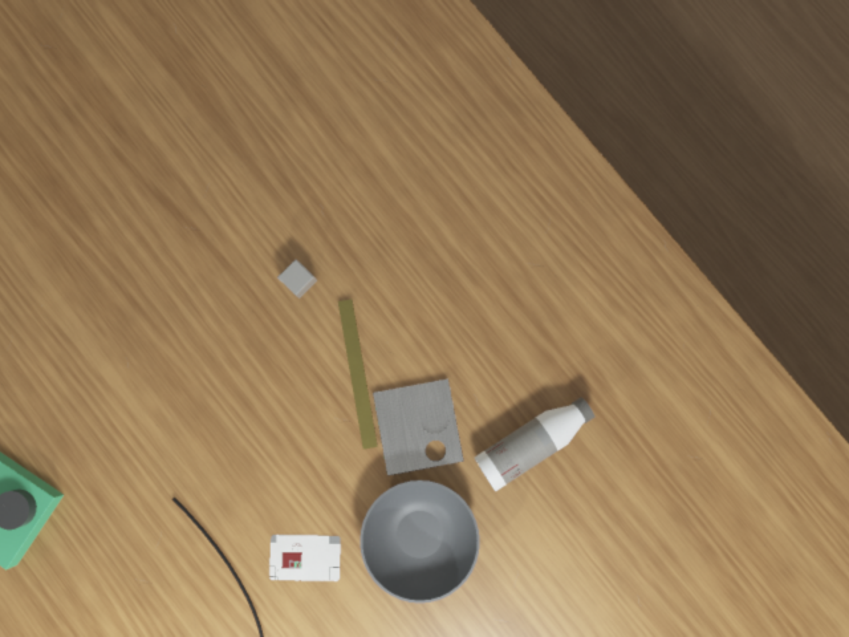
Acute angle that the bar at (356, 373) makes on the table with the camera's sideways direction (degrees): 80
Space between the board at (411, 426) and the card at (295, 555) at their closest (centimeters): 9.6
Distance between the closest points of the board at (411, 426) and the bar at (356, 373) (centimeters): 0.6
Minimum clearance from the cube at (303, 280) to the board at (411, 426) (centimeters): 15.3
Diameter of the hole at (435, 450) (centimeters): 2.6
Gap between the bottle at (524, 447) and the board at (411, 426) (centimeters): 1.4
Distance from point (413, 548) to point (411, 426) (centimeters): 14.9
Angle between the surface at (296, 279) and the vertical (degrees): 89
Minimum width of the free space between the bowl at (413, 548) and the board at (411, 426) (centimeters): 2.4
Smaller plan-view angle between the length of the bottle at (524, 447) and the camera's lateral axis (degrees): 33
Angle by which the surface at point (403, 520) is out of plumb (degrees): 87
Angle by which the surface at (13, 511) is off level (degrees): 0
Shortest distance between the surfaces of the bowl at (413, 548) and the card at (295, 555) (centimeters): 4.5
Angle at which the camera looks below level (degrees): 85
